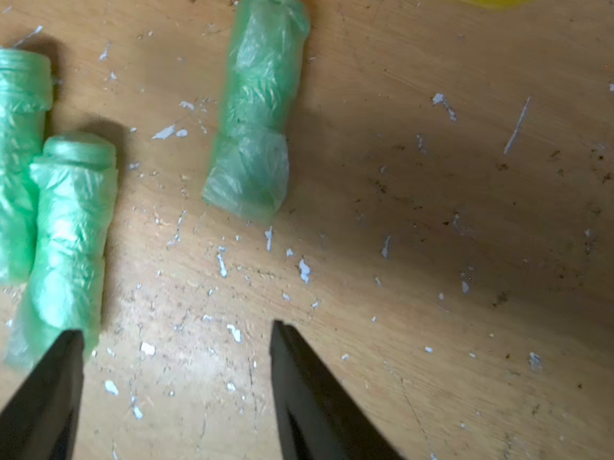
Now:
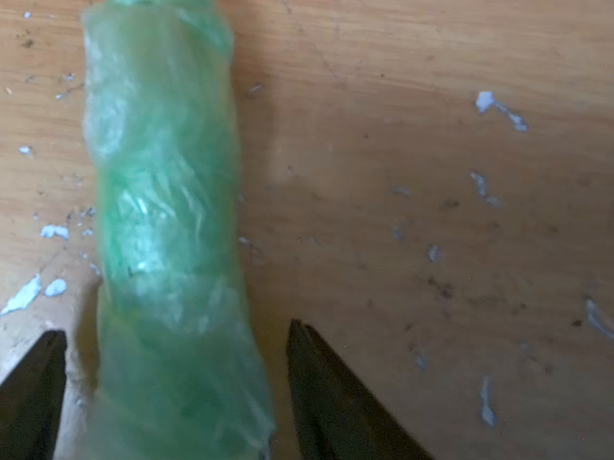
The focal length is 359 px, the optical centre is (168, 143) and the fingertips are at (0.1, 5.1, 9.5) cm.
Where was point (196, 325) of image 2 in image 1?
[263, 150]
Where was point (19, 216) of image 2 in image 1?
[170, 92]
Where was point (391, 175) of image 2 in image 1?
[373, 124]
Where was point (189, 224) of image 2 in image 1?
[269, 106]
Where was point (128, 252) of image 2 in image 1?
[239, 112]
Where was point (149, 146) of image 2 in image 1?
[261, 68]
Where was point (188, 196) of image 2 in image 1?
[272, 94]
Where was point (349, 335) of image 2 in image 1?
[325, 196]
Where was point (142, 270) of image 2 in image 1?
[244, 120]
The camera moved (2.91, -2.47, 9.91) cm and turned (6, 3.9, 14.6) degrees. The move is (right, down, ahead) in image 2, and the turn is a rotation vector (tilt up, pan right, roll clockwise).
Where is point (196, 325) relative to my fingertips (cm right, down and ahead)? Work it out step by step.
Same point in image 1: (263, 150)
Lens distortion: small
With the camera's turn undone = (263, 150) rotated by (-6, -3.9, -14.6) degrees = (241, 166)
Disparity in y = 166 - 325 = -159 px
Pixels from centre = 166 - 143 = 23 px
Depth = (focal length × move down - pixels from centre × move ahead) / disparity = (359 × (-2.47) - 23 × 9.91) / (-159) = (-886.73 - 227.93) / (-159) = -1114.66 / (-159) = 7.0 cm
Right of the camera ≈ 0.6 cm
Down from the camera ≈ 3.3 cm
From the fingertips = (right, down, depth) - fingertips = (0.6, 3.3, 7.0) - (0.1, 5.1, 9.5) = (0.5, -1.8, -2.5) cm
Between the fingers? no
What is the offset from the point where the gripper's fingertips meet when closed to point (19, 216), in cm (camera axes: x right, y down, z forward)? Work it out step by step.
Same point in image 1: (170, 92)
Lens distortion: small
With the camera's turn undone = (170, 92) rotated by (-6, -3.9, -14.6) degrees = (138, 134)
Disparity in x = 138 - 19 = 119 px
Pixels from centre = 138 - 168 = -30 px
Depth = (focal length × move right - pixels from centre × move ahead) / disparity = (359 × 2.91 - (-30) × 9.91) / 119 = (1044.69 - (-297.3)) / 119 = 1341.99 / 119 = 11.3 cm
Right of the camera = (x - centre x) × depth / focal length = (19 - 168) × 11.3 / 359 = -4.7 cm
Down from the camera = (y - centre y) × depth / focal length = (216 - 143) × 11.3 / 359 = 2.3 cm
From the fingertips = (right, down, depth) - fingertips = (-4.7, 2.3, 11.3) - (0.1, 5.1, 9.5) = (-4.8, -2.8, 1.8) cm
Between the fingers? no
